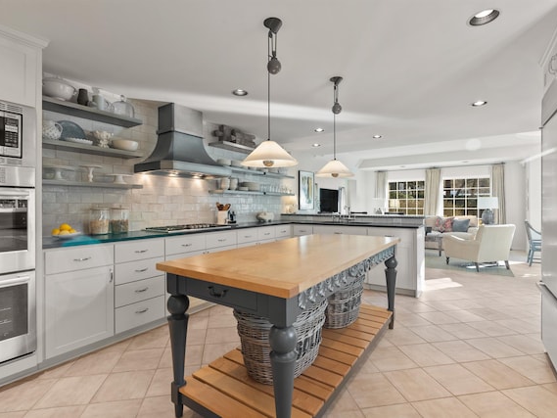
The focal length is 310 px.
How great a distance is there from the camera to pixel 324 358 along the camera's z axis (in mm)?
2085

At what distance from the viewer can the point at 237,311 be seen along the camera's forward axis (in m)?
1.87

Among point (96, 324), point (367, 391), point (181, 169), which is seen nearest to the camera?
point (367, 391)

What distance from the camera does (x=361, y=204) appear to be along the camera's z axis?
10.7 meters

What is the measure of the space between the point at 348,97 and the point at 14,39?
116 inches

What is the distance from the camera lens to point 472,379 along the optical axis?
213 cm

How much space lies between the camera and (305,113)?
4.07 meters

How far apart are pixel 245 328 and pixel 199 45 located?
81.3 inches

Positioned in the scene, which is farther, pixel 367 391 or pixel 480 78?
pixel 480 78

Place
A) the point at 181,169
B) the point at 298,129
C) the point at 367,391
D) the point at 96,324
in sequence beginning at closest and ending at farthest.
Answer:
the point at 367,391 → the point at 96,324 → the point at 181,169 → the point at 298,129

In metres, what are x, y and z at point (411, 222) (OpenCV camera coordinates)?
(1.83, 0.19, 4.26)

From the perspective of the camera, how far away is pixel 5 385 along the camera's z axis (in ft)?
6.83

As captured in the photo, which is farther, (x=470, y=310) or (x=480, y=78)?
(x=470, y=310)

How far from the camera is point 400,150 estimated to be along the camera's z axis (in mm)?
8217

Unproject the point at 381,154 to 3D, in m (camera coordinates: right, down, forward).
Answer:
(2.99, -1.60, 9.01)

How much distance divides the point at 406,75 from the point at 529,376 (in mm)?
2585

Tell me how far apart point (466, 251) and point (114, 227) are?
568 cm

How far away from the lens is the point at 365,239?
280cm

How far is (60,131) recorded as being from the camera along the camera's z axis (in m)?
2.75

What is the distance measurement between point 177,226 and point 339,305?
7.29 feet

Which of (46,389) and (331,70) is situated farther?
(331,70)

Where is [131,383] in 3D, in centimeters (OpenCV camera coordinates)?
(-100, 119, 211)

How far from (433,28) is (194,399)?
2.75 meters
